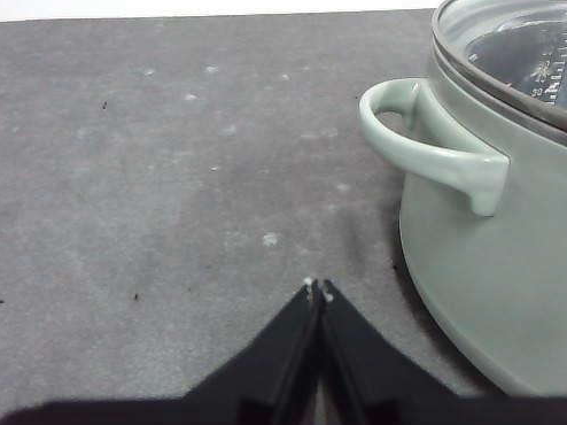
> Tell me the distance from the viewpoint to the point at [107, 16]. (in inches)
The camera is 28.2 inches from the point at [107, 16].
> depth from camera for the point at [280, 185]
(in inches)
It's about 14.8 inches away.
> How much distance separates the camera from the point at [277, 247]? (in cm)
Its depth is about 32.1 centimetres.
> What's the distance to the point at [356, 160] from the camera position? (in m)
About 0.399 metres from the camera.
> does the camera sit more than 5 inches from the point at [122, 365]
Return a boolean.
True
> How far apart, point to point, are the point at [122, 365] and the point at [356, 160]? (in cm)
Approximately 22.4 centimetres.
